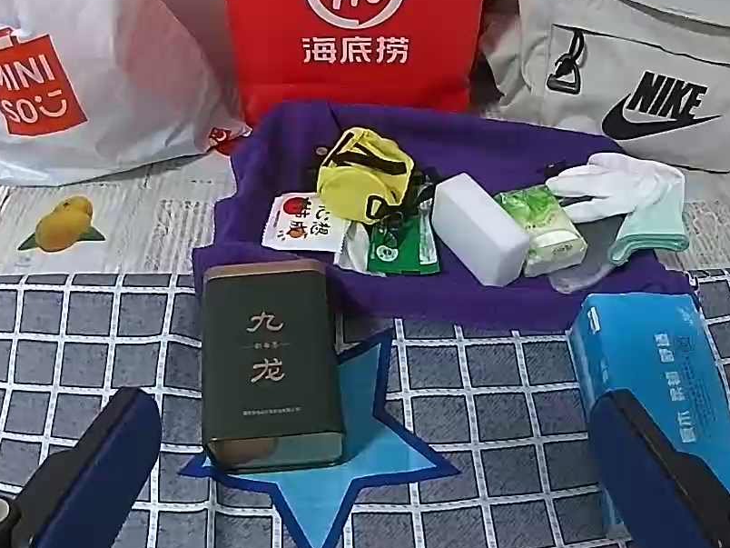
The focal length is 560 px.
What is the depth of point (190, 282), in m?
0.398
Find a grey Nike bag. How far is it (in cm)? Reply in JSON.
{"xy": [658, 77], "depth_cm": 48.7}
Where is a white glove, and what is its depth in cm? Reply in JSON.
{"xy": [613, 184], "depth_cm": 43.4}
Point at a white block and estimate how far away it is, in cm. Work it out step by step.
Location: (472, 225)
Opposite edges: (436, 190), (519, 273)
Apparent size = √((519 - 436)² + (273 - 190)²) = 117 px
True size ≈ 9.0 cm
Distance = focal length · true size / apparent size = 560 · 9.0 / 117 = 43.1 cm
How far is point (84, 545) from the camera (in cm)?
7.4
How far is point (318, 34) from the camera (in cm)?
47.6
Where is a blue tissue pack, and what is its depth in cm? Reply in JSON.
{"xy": [648, 344], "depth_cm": 32.9}
